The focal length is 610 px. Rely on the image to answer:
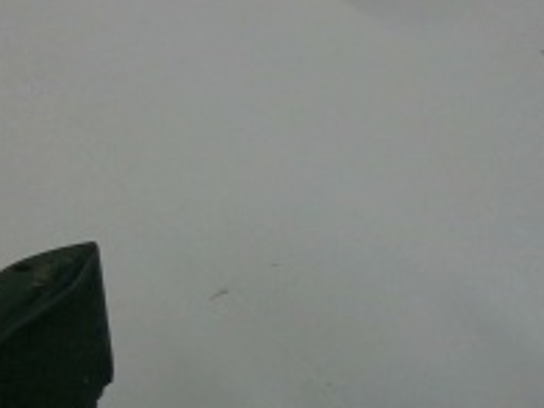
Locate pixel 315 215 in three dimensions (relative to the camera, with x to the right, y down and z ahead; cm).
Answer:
(1.5, 0.4, 20.3)

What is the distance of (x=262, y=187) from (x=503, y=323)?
0.300ft

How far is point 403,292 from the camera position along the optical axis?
0.598 feet

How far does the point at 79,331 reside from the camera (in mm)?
79

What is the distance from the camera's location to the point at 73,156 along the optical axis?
0.218 metres

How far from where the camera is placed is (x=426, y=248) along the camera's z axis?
0.194 meters

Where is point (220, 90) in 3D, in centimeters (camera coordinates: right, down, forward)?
(-1.9, -4.5, 24.5)

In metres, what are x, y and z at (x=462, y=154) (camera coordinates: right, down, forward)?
(0.073, -0.019, 0.225)

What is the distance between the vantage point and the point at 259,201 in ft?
0.675

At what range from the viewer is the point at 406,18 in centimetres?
28.7

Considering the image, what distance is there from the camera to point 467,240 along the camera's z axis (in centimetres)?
19.7

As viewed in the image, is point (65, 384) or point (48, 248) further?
point (48, 248)

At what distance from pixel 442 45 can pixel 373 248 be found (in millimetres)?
127

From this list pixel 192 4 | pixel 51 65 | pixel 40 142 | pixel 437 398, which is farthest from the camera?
pixel 192 4

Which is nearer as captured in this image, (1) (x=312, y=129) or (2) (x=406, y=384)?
(2) (x=406, y=384)

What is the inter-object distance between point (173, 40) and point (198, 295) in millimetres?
130

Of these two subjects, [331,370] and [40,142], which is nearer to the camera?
[331,370]

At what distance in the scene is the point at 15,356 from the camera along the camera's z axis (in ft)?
0.221

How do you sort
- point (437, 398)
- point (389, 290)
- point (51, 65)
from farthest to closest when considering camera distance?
point (51, 65)
point (389, 290)
point (437, 398)

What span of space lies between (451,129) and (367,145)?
3.7cm

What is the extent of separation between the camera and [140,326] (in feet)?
0.570

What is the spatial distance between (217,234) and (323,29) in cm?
12.8

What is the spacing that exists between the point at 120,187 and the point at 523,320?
137 mm
